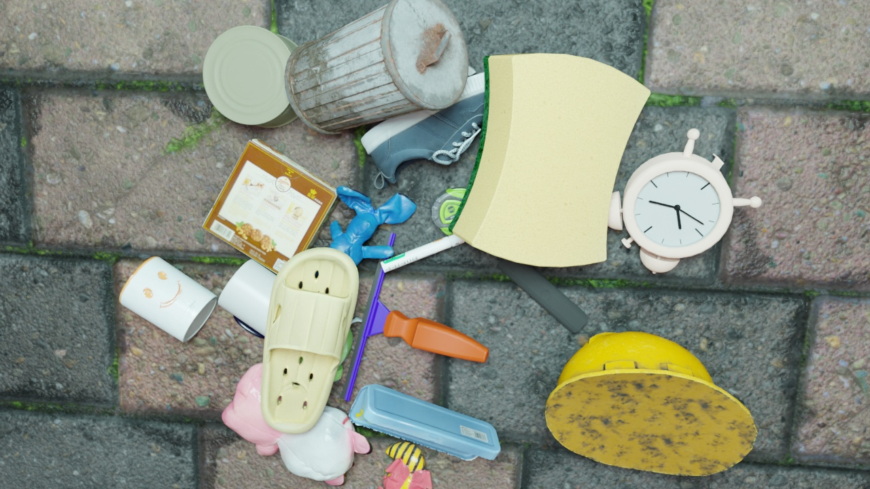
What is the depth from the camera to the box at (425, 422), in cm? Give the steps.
Edge pixels: (353, 400), (500, 448)
True span across the line of sight ≈ 21.7 cm
Span in pixels = √((500 − 353)² + (448 − 400)²) = 155 px
Focal length ≈ 620 px
Distance = focal length × true span ÷ span in pixels = 620 × 21.7 ÷ 155 = 86.8 cm
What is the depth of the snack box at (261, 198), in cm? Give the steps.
Edge pixels: (226, 180), (316, 235)
True span across the line of sight ≈ 14.7 cm
Span in pixels = √((316 − 226)² + (235 − 180)²) = 105 px
Distance = focal length × true span ÷ span in pixels = 620 × 14.7 ÷ 105 = 86.8 cm
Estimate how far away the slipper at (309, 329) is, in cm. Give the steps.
Edge pixels: (322, 247), (289, 433)
True span across the line of sight ≈ 24.6 cm
Span in pixels = √((322 − 289)² + (433 − 247)²) = 189 px
Distance = focal length × true span ÷ span in pixels = 620 × 24.6 ÷ 189 = 80.7 cm
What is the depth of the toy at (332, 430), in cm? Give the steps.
Edge pixels: (241, 378), (368, 453)
True span across the line of sight ≈ 21.4 cm
Span in pixels = √((368 − 241)² + (453 − 378)²) = 147 px
Distance = focal length × true span ÷ span in pixels = 620 × 21.4 ÷ 147 = 90.3 cm
